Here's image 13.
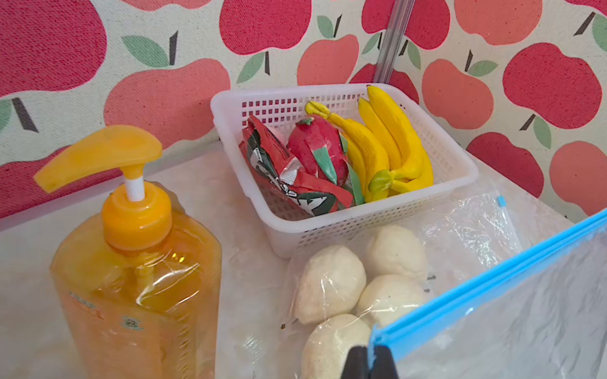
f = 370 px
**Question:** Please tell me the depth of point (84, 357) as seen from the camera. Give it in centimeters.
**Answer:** around 30.7 centimetres

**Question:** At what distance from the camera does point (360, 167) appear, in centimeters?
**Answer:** around 60.2 centimetres

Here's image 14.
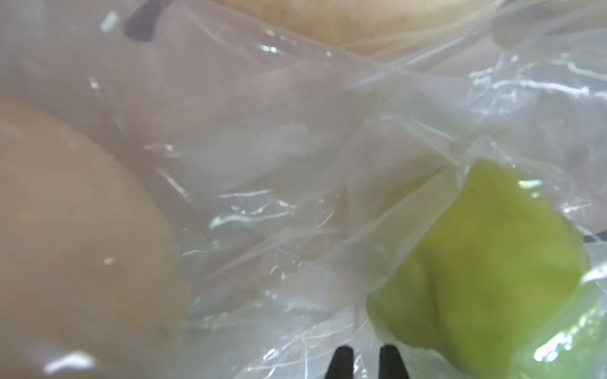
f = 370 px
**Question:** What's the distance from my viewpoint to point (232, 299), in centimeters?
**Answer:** around 12.9 centimetres

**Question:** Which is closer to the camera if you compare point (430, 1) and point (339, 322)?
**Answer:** point (430, 1)

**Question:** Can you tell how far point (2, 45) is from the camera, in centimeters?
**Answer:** around 10.6 centimetres

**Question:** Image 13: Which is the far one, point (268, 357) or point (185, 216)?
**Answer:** point (268, 357)

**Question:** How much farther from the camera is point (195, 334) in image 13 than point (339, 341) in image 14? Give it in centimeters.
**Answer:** 14.1 centimetres

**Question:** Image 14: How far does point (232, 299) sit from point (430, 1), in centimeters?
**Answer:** around 10.3 centimetres

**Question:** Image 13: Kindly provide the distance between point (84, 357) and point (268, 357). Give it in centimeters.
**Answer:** around 16.8 centimetres

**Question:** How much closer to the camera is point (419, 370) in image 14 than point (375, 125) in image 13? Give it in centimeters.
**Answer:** 50.8 centimetres

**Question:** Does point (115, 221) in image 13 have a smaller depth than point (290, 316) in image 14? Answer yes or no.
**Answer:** no

